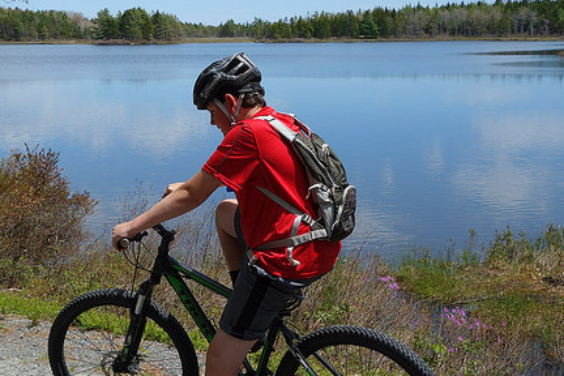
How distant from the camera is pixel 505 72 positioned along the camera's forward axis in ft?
204

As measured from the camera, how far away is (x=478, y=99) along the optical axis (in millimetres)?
41051

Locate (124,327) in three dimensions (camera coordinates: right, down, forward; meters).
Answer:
(-0.93, 0.83, 4.32)

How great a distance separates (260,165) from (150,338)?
1.72 meters

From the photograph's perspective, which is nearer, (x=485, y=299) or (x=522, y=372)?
(x=522, y=372)

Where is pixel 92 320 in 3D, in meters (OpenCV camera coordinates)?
(-1.10, 0.76, 4.19)

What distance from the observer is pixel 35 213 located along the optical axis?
35.1 feet

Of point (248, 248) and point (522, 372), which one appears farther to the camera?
point (522, 372)

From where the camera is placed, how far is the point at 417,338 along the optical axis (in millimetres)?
7469

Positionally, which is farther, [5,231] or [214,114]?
[5,231]

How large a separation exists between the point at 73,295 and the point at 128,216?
5.04m

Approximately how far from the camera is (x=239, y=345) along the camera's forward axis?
3389mm

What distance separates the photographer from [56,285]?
26.5 ft

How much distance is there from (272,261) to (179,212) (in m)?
0.51

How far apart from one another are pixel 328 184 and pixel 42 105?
31.3m

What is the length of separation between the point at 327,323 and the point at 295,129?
4547 mm

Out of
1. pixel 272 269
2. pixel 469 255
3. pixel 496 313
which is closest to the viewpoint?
pixel 272 269

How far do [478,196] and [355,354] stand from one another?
54.8ft

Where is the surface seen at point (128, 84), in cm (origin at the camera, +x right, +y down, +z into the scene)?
(-930, -630, 4483)

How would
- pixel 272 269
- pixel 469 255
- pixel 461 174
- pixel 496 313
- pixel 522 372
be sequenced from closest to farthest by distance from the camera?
pixel 272 269 → pixel 522 372 → pixel 496 313 → pixel 469 255 → pixel 461 174

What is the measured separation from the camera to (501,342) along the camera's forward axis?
8.71 meters

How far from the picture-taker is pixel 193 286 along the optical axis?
322 inches

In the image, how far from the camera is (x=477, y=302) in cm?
1186
